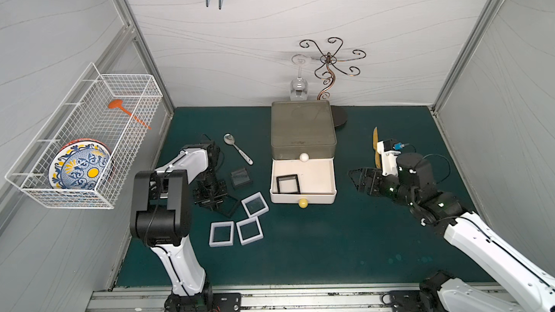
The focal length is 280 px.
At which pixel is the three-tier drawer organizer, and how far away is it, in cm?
(304, 143), 85.3 cm
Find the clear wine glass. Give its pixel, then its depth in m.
(298, 86), 0.971 m
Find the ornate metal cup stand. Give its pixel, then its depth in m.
(324, 72), 0.872 m
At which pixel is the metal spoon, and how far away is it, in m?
(228, 138), 1.110 m
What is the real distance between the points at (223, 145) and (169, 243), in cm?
60.6
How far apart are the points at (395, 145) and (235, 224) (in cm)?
54.3
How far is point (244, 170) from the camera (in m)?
1.023
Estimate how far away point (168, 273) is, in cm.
58.5
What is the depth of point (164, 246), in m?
0.530
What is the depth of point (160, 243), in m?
0.532
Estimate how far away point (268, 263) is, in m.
0.830
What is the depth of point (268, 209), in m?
0.930
